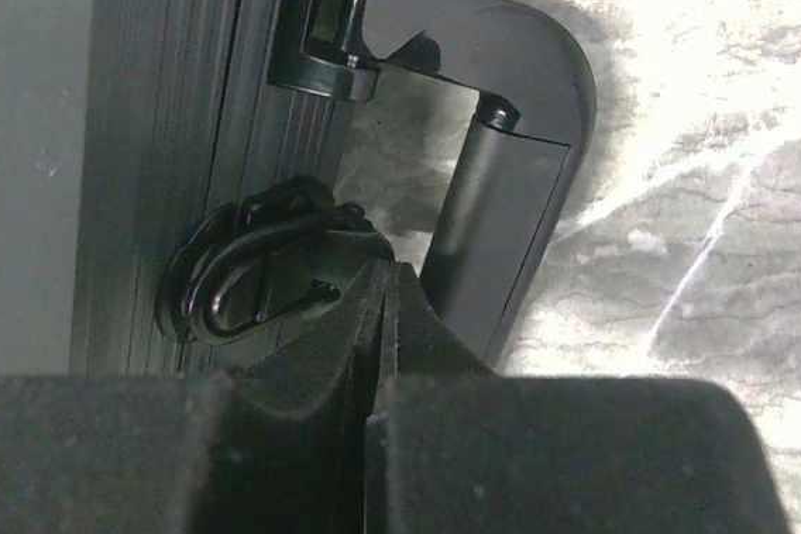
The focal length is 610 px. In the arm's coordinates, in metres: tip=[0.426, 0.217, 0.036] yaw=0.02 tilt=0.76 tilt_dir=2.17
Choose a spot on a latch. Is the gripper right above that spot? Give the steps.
Latch: at (246, 275)
Where the gripper would land: (431, 243)
Error right in the picture ≈ -0.014 m
Error up in the picture ≈ 0.009 m, after correcting for the viewing angle (in raw pixels, the point is below the landing spot)
Picture right, in the arm's axes = (cos(yaw), sin(yaw)) = (cos(0.02), sin(0.02)) = (1.000, 0.020)
Picture up, in the arm's axes = (-sin(yaw), cos(yaw)) = (-0.020, 1.000)
Move = error right × picture right + error up × picture up = -0.014 × (1.000, 0.020) + 0.009 × (-0.020, 1.000) = (-0.014, 0.009) m
Target = tip + move = (0.426, 0.217) + (-0.014, 0.009) = (0.412, 0.226) m
Distance to move = √((-0.014)² + 0.009²) = 0.017 m
Lined up (within 0.02 m)? 0.017 < 0.02, so yes
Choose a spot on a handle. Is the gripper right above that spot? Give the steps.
Handle: at (499, 214)
Where the gripper would land: (431, 243)
Error right in the picture ≈ 0.026 m
Error up in the picture ≈ 0.017 m
Picture right, in the arm's axes = (cos(yaw), sin(yaw)) = (cos(0.02), sin(0.02)) = (1.000, 0.020)
Picture up, in the arm's axes = (-sin(yaw), cos(yaw)) = (-0.020, 1.000)
Move = error right × picture right + error up × picture up = 0.026 × (1.000, 0.020) + 0.017 × (-0.020, 1.000) = (0.026, 0.018) m
Target = tip + move = (0.426, 0.217) + (0.026, 0.018) = (0.452, 0.235) m
Distance to move = √(0.026² + 0.018²) = 0.032 m
Lined up (within 0.02 m)? 0.032 ≥ 0.02, so no
